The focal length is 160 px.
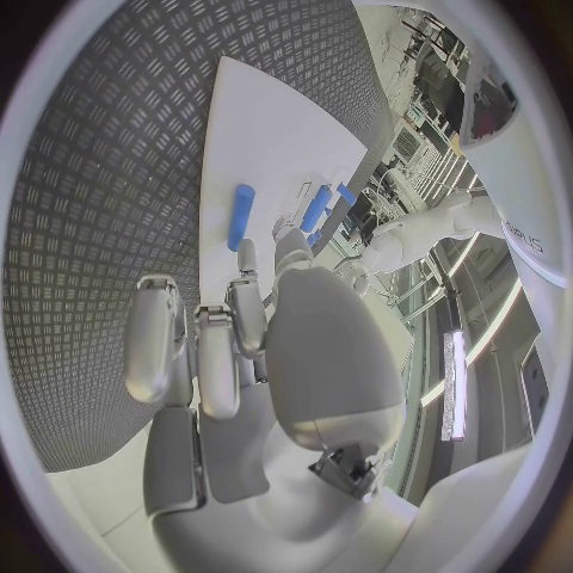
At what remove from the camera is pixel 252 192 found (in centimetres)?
11.1

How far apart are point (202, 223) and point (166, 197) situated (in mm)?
36

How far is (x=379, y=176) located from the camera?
0.665 m

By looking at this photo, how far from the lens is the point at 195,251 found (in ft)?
0.415

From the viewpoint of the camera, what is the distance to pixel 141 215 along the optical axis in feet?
0.228

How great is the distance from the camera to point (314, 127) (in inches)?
5.06

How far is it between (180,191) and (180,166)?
0.54 inches

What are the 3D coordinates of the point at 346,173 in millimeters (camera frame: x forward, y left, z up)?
(291, -137, 187)

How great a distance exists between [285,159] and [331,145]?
8.7cm

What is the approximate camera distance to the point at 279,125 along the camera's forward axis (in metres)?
0.102

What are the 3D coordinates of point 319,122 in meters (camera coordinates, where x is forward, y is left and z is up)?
(0.128, -0.039, 0.131)

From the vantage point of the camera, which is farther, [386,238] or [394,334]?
[394,334]

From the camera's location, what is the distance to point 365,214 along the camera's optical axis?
153.0 centimetres

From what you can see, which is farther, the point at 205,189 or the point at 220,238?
the point at 220,238

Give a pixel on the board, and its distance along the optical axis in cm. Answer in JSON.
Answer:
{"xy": [275, 133], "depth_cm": 10.4}

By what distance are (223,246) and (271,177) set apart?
0.232 ft

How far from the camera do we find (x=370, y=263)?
411 mm

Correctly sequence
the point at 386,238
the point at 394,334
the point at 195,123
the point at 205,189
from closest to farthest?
the point at 195,123, the point at 205,189, the point at 386,238, the point at 394,334
